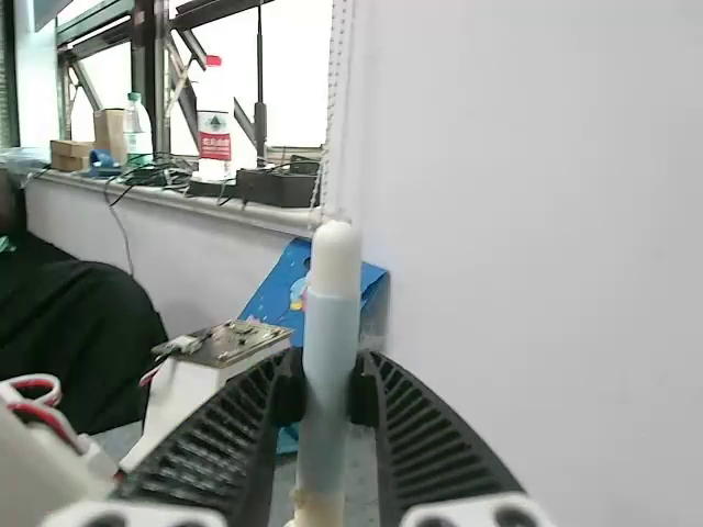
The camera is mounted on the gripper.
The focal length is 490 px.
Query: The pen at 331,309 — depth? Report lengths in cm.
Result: Roughly 11.9 centimeters
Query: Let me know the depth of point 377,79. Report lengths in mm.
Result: Roughly 611 millimeters
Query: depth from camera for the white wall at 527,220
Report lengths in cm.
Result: Roughly 49.1 centimeters
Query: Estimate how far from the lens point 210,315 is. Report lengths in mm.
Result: Roughly 962 millimeters
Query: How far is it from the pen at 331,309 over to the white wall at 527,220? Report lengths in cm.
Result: Roughly 41.3 centimeters
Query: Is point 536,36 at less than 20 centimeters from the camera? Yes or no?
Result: No
